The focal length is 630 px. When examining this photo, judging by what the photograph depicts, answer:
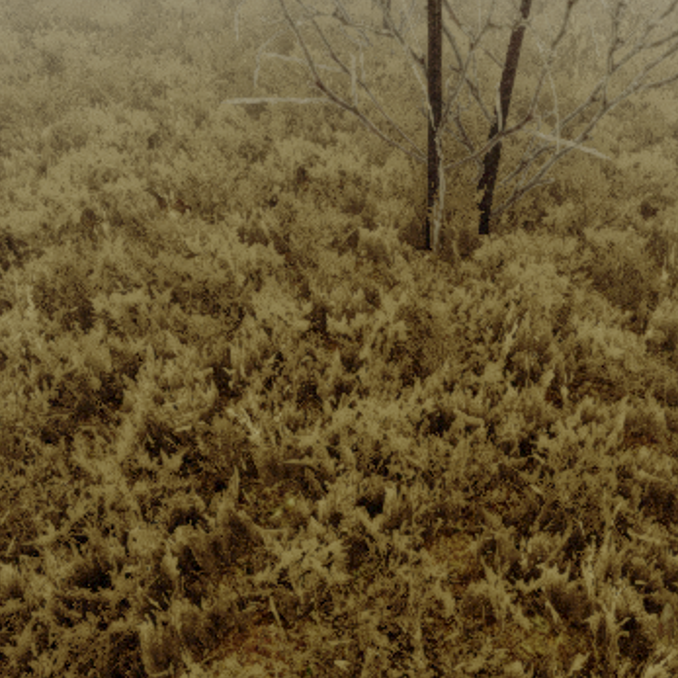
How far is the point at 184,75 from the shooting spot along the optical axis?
25.8 ft

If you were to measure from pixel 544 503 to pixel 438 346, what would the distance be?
4.02 feet

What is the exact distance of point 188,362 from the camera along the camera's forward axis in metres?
4.28

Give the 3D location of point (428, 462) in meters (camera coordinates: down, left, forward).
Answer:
(0.69, -0.53, 3.69)

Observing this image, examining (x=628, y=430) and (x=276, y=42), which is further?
(x=276, y=42)

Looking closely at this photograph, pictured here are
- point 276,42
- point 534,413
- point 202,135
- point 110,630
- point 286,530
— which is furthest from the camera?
point 276,42

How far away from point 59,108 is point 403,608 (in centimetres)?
679

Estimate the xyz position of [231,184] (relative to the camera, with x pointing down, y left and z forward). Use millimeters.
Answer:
(-1483, 990, 5992)

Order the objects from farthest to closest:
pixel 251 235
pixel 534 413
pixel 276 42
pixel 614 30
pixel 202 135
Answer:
1. pixel 276 42
2. pixel 202 135
3. pixel 251 235
4. pixel 614 30
5. pixel 534 413

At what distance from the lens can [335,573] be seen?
3.16 meters

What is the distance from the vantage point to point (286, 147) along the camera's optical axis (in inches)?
235

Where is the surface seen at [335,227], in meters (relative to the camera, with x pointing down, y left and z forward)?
(-0.99, 0.02, 5.47)

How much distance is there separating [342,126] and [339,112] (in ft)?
2.05

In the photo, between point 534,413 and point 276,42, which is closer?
point 534,413

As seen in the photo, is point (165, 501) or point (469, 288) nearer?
point (165, 501)

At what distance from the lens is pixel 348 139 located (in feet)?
21.4

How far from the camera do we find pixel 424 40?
9012mm

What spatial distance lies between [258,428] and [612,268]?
9.45ft

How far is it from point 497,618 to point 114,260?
3652 millimetres

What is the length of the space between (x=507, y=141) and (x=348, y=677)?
5.83 metres

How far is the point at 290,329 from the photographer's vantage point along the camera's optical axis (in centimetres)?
428

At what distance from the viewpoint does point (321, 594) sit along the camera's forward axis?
3386 mm

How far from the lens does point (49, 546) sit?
134 inches
